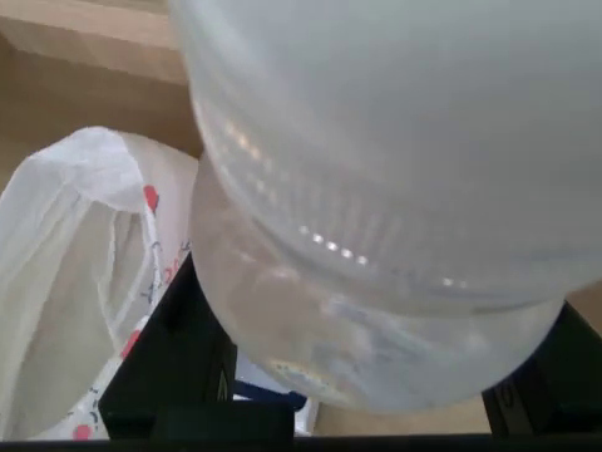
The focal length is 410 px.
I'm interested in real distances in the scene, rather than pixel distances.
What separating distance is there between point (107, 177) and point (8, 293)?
0.148 metres

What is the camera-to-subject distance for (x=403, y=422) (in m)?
0.345

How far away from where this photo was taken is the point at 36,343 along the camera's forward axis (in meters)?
0.434

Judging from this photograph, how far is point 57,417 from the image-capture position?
0.405m

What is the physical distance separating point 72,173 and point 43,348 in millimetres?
187

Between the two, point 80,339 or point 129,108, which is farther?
point 129,108

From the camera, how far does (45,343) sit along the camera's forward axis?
0.435 meters

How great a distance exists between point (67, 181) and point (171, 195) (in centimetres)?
14.3

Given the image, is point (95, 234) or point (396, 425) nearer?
point (396, 425)

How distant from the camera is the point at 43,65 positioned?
26.66 inches

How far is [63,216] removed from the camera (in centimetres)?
44.4

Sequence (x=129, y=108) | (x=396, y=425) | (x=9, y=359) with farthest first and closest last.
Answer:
(x=129, y=108), (x=9, y=359), (x=396, y=425)

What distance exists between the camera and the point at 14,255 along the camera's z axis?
405 millimetres

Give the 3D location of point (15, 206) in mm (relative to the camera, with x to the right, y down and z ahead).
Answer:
(-283, -19, 408)

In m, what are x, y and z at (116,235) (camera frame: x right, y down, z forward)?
(-0.215, 0.011, 0.479)

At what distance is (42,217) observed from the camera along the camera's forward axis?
426mm

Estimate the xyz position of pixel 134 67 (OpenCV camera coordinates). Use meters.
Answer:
(-0.241, -0.231, 0.595)

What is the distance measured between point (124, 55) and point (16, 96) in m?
0.216

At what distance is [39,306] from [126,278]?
9.1cm

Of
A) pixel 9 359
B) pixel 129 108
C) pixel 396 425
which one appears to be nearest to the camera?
pixel 396 425

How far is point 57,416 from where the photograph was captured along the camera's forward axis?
0.405 metres

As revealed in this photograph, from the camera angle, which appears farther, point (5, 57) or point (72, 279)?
point (5, 57)

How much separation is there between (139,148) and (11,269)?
178 mm
